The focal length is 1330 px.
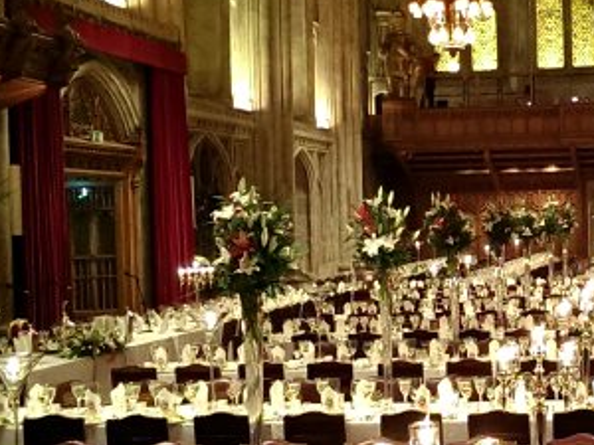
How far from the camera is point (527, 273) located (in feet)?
85.2

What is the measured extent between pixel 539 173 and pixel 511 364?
2533 centimetres

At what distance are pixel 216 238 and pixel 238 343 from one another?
502 cm

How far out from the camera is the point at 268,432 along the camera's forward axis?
9958 millimetres

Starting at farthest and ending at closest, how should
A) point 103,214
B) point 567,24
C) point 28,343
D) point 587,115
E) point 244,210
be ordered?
point 567,24, point 587,115, point 103,214, point 28,343, point 244,210

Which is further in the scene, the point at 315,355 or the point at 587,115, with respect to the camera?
the point at 587,115

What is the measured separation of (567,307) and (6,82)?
7.64 meters

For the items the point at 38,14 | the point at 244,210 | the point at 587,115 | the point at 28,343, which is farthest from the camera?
the point at 587,115

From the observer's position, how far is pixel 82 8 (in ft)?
65.9

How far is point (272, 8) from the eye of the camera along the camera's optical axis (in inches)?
1120

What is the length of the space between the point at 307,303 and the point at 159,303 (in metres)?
3.09

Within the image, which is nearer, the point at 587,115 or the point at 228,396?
the point at 228,396

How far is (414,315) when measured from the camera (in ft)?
59.9

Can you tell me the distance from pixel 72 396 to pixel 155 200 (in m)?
11.7

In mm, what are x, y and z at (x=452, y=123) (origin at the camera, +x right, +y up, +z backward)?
(3912, 2504, -33421)

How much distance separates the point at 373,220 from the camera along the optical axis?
1358cm

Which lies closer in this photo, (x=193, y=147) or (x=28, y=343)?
(x=28, y=343)

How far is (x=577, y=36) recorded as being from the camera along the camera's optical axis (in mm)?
38431

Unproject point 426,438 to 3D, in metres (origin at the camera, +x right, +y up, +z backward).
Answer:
(0.43, -0.71, -4.37)

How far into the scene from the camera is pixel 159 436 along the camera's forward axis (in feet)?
32.0

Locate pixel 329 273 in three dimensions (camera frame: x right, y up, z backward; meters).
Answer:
(0.79, -1.24, -32.04)

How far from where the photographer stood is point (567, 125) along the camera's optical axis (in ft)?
107

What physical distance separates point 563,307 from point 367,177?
2380 cm
